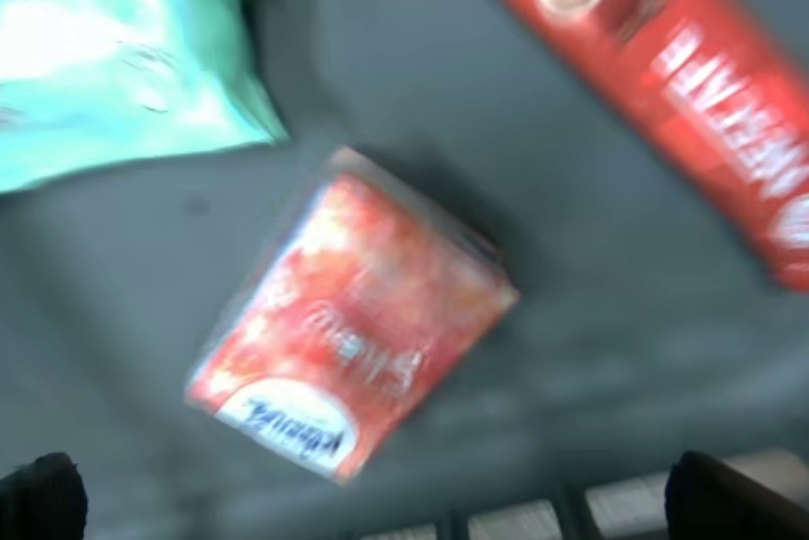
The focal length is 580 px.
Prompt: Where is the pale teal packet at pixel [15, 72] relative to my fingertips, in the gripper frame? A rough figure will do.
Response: In the end effector's own frame, reaching the pale teal packet at pixel [15, 72] takes a move of 8 centimeters left, 6 centimeters up and 6 centimeters forward.

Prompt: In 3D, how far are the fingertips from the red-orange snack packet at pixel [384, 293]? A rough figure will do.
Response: Distance from the claw tips to the red-orange snack packet at pixel [384, 293] is estimated at 5 centimeters.

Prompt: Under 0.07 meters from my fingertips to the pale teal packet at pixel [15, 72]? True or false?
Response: false

